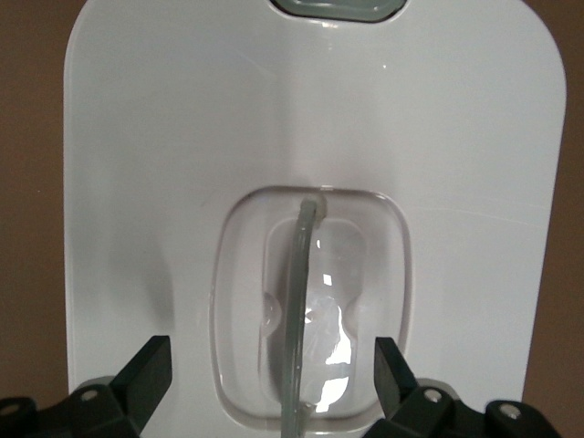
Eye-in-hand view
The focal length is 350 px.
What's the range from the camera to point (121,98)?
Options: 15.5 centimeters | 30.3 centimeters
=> 15.5 centimeters
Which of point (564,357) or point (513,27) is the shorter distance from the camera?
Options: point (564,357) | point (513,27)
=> point (513,27)
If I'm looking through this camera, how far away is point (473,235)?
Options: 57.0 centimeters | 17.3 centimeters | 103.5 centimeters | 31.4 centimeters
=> 17.3 centimeters
